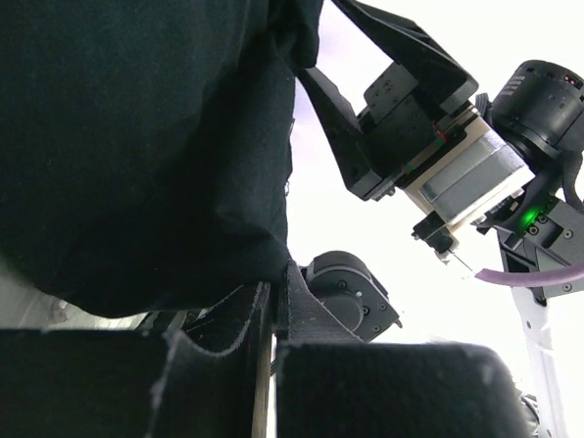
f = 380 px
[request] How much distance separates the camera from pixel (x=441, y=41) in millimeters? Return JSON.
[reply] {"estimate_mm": 449}
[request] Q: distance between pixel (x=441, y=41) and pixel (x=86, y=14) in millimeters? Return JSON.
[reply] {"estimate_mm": 456}
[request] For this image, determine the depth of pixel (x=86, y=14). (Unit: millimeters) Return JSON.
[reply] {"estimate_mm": 86}
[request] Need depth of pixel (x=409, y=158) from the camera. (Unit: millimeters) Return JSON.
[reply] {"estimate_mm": 222}
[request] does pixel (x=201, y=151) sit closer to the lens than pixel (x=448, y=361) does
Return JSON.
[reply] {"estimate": false}
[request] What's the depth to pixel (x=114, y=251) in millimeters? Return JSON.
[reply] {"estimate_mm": 129}
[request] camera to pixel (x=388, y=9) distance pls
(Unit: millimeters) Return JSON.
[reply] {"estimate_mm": 444}
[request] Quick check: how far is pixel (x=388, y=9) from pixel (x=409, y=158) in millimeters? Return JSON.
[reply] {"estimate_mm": 309}
